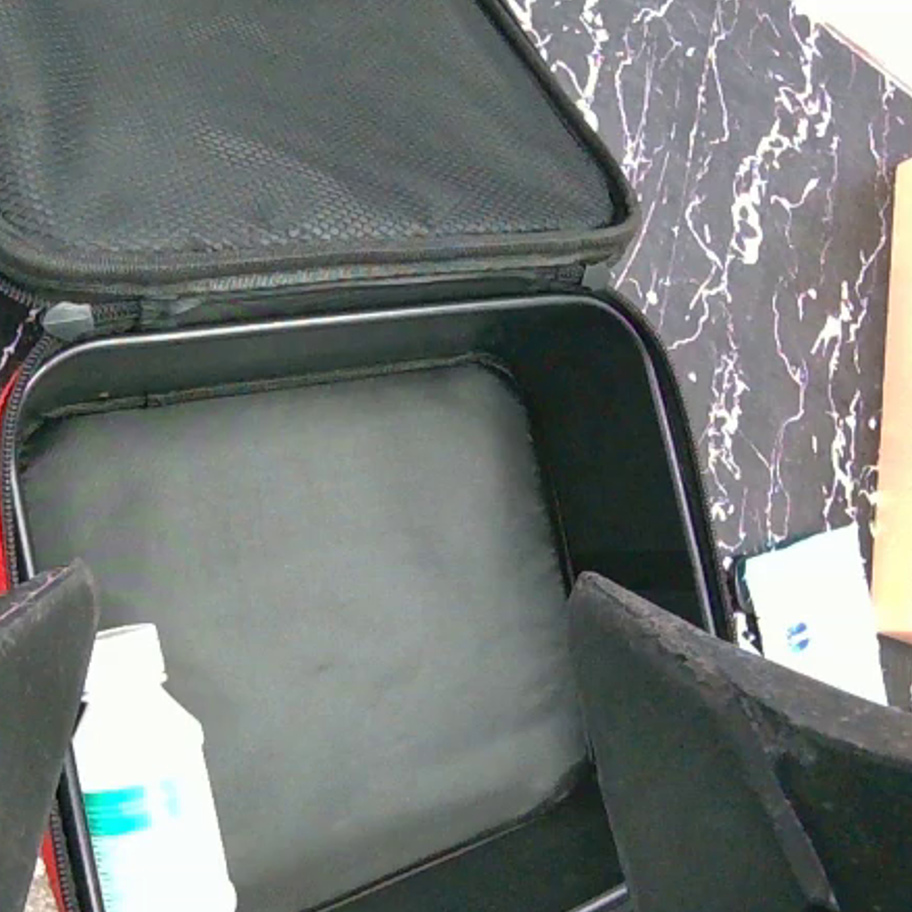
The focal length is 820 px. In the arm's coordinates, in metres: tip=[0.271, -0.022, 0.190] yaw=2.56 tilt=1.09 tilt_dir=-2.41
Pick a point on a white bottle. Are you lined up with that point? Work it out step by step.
White bottle: pixel (169, 896)
Where the gripper would land if lowered straight down: (134, 604)
Offset right in the image ≈ 0.005 m
Offset up in the image ≈ -0.091 m
Image right, in the arm's axes = (cos(yaw), sin(yaw)) = (cos(2.56), sin(2.56)) = (-0.836, 0.549)
Image up, in the arm's axes = (-sin(yaw), cos(yaw)) = (-0.549, -0.836)
Move = offset right × image right + offset up × image up = 0.005 × (-0.836, 0.549) + (-0.091) × (-0.549, -0.836) = (0.046, 0.079) m
Target = tip + move = (0.271, -0.022) + (0.046, 0.079) = (0.317, 0.057) m
Distance to move = √(0.046² + 0.079²) = 0.091 m
Lined up (within 0.02 m)? 0.091 ≥ 0.02, so no
